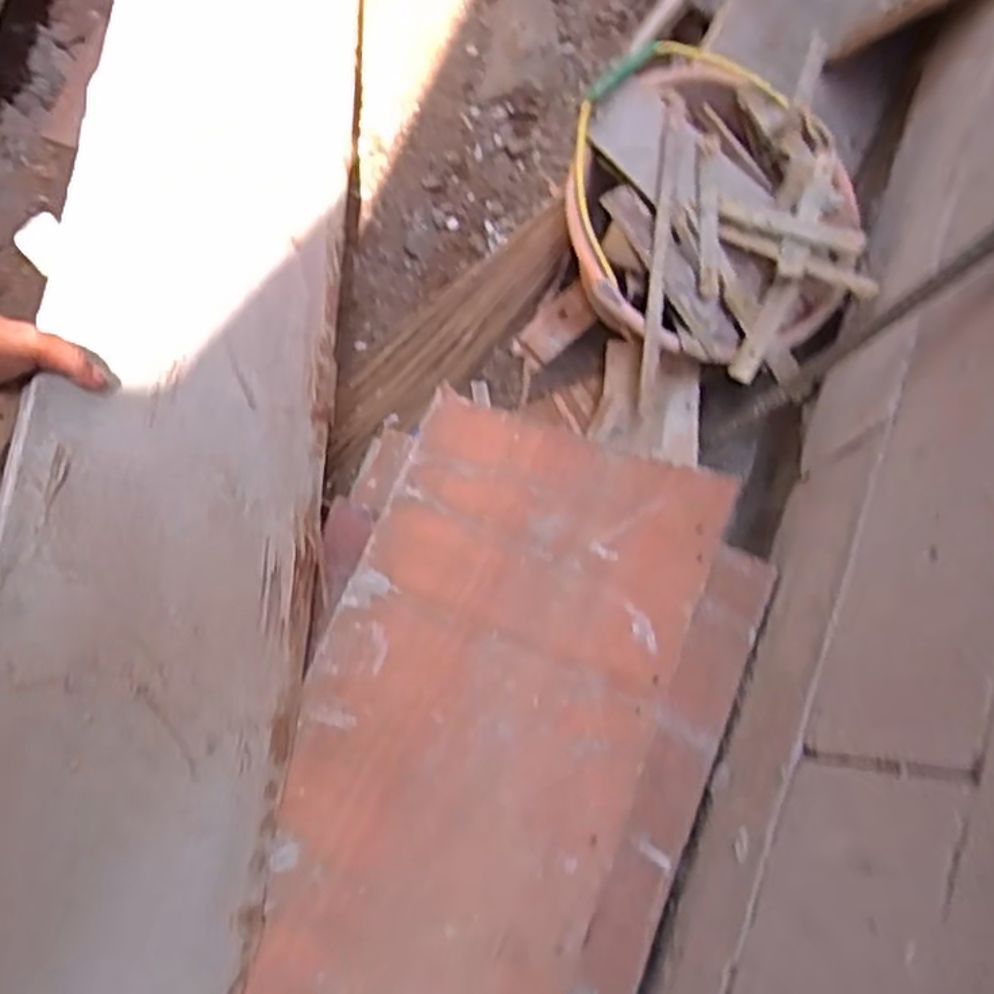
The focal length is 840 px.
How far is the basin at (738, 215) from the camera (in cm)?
88.7
